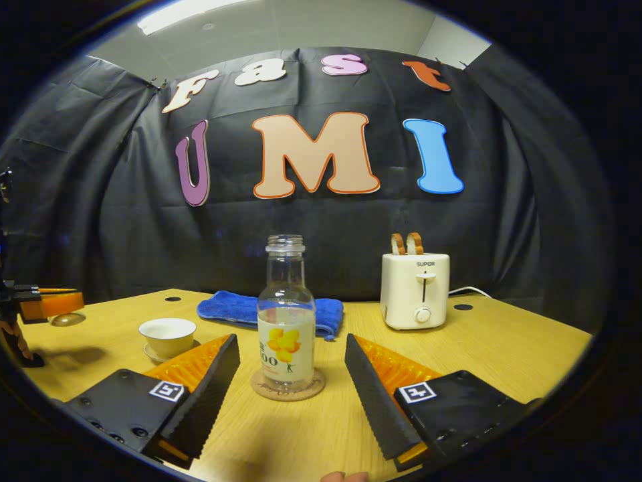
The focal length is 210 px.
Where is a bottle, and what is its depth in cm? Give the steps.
Location: (286, 300)
Opposite edges: (257, 313), (315, 313)
Size in pixels = 315 − 257 = 58 px
Actual size ≈ 6.5 cm
Depth = focal length × actual size ÷ size in pixels = 210 × 6.5 ÷ 58 = 23.5 cm
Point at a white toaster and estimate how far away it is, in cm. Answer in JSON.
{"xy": [414, 285], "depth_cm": 39.0}
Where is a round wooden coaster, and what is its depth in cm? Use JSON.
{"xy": [319, 380], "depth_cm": 25.1}
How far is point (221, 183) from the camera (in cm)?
71.9
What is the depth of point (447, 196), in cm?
56.4
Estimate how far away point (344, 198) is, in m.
0.643
